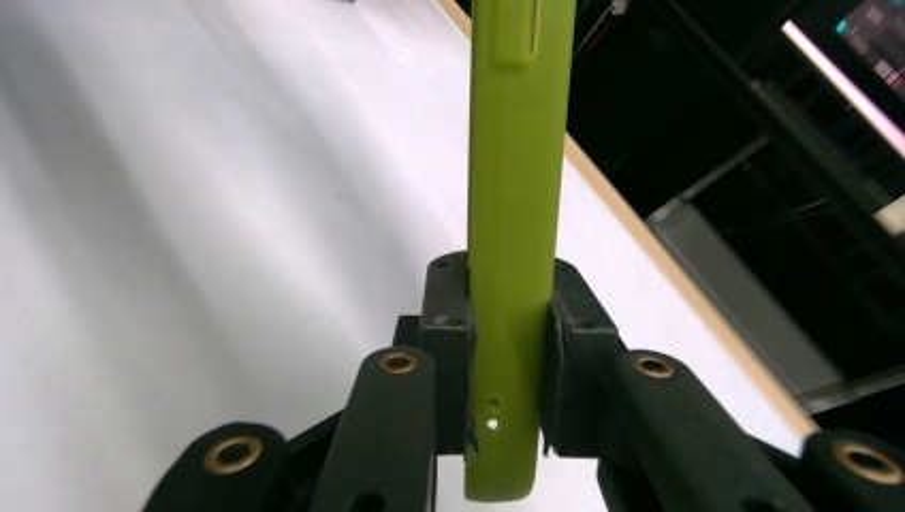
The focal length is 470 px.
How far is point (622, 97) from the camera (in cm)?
139.0
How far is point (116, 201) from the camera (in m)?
0.16
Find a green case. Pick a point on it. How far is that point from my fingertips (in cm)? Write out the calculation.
Where the fingertips would meet: at (488, 282), depth ≈ 11.2 cm
Green case: at (524, 26), depth ≈ 7.0 cm
Forward = object depth - fingertip depth = 7.0 - 11.2 = -4.2 cm
Right of the fingertips ≈ 0.2 cm
Down from the fingertips ≈ -4.1 cm
Straight-line distance = √(forward² + right² + down²) = √((-4.2)² + 0.2² + (-4.1)²) = 5.9 cm
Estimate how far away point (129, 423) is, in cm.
12.8
